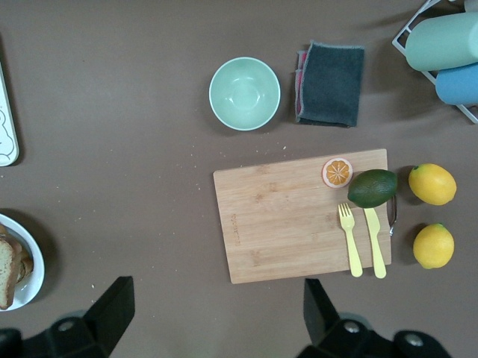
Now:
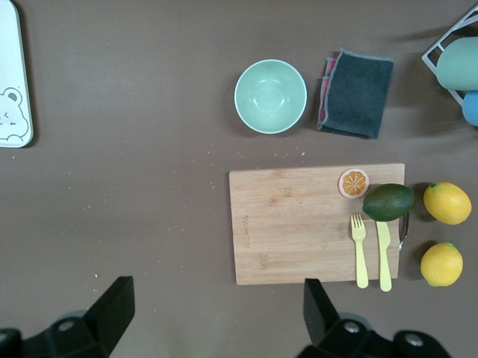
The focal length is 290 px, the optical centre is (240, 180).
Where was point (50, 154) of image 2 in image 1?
[37, 169]
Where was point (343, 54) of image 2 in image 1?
[314, 45]
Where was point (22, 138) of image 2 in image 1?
[8, 156]
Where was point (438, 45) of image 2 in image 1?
[406, 28]
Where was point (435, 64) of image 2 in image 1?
[404, 47]
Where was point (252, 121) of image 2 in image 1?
[229, 119]
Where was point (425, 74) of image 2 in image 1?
[397, 58]
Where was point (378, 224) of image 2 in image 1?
[366, 211]
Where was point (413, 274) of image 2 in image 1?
[406, 258]
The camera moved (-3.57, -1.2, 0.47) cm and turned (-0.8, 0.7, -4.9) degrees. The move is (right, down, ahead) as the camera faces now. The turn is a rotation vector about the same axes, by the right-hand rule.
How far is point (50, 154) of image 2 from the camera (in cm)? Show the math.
In image 1: (37, 169)
Lens distortion: small
Corrected for the turn = (37, 169) rotated by (0.8, -0.7, 4.9) degrees = (33, 147)
Parallax in x = 33 - 50 = -17 px
Pixels from centre = 33 - 240 = -207 px
Depth = (focal length × move right - pixels from centre × move ahead) / parallax = (290 × (-3.57) - (-207) × 0.47) / (-17) = (-1035.3 - (-97.29)) / (-17) = -938.01 / (-17) = 55.2 cm
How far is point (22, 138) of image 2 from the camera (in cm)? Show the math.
In image 1: (8, 156)
Lens distortion: small
Corrected for the turn = (8, 156) rotated by (0.8, -0.7, 4.9) degrees = (5, 132)
Parallax in x = 5 - 22 = -17 px
Pixels from centre = 5 - 240 = -235 px
Depth = (focal length × move right - pixels from centre × move ahead) / parallax = (290 × (-3.57) - (-235) × 0.47) / (-17) = (-1035.3 - (-110.45)) / (-17) = -924.85 / (-17) = 54.4 cm
